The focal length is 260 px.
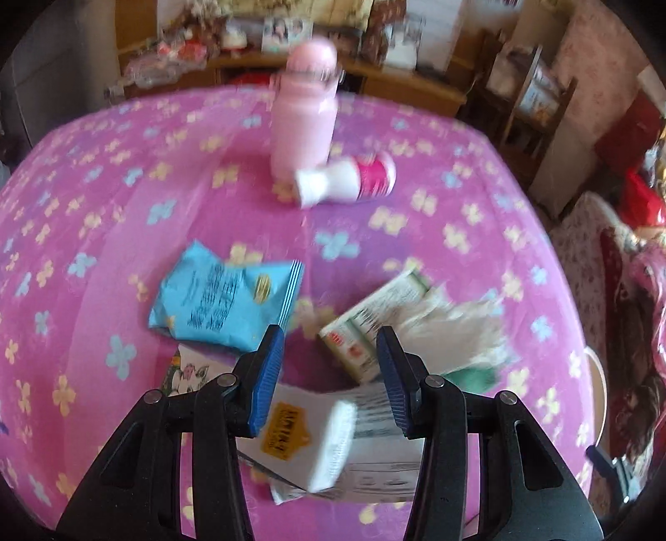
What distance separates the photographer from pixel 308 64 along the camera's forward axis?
0.171 metres

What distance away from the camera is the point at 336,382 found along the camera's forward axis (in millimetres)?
181

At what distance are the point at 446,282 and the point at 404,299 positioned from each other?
0.081m

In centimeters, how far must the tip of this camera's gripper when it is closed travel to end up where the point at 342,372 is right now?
7.0

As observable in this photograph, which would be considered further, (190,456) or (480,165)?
(480,165)

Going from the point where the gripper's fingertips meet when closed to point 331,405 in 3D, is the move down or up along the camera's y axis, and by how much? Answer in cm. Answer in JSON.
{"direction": "down", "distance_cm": 2.3}

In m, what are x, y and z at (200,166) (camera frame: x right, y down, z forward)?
(-0.173, -0.141, 0.290)

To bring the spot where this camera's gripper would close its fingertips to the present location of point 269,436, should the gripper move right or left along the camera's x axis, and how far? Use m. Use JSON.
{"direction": "left", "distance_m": 0.027}

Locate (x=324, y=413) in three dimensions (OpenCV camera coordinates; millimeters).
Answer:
(-3, 61, 99)

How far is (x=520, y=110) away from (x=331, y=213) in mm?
1336

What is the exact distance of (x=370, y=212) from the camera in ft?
0.929

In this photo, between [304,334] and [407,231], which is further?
[407,231]

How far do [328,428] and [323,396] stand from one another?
0.015 metres

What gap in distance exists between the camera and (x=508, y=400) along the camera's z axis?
62 mm

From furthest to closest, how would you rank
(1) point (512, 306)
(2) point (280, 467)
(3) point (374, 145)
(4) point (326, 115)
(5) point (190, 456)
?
(3) point (374, 145), (1) point (512, 306), (4) point (326, 115), (5) point (190, 456), (2) point (280, 467)

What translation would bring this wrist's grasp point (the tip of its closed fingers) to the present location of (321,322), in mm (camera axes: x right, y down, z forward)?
(-7, 6, 75)

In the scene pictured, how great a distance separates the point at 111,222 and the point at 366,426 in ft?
1.099

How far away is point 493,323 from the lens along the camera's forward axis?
0.119 metres

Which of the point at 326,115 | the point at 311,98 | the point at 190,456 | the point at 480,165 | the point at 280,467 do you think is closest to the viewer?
the point at 280,467

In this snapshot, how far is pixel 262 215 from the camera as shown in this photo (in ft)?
0.842

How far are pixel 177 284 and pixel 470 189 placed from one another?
41.8 cm

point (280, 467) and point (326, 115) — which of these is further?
point (326, 115)

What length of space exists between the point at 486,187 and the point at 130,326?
532 mm

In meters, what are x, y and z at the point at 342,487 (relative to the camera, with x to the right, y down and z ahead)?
(0.007, 0.130, 0.114)

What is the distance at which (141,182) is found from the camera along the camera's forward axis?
0.865 ft

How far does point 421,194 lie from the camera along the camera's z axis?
12.56 inches

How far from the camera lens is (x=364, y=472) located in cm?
11.0
